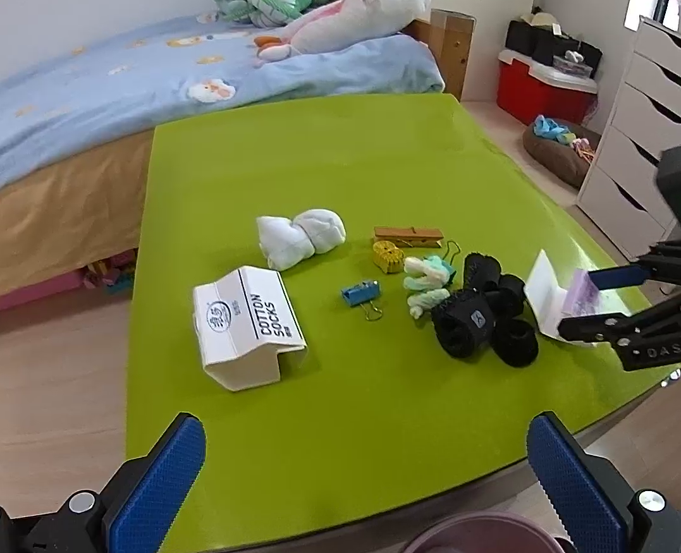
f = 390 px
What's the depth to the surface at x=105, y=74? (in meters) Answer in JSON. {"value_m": 0.815}
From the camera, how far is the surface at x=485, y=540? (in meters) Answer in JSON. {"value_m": 0.369}
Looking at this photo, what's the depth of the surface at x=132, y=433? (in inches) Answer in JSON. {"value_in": 8.8}
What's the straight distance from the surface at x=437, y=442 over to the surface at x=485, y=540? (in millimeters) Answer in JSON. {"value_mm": 295}
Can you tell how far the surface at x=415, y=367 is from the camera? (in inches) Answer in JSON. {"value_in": 9.8}
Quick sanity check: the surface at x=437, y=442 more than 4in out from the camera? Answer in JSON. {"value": true}
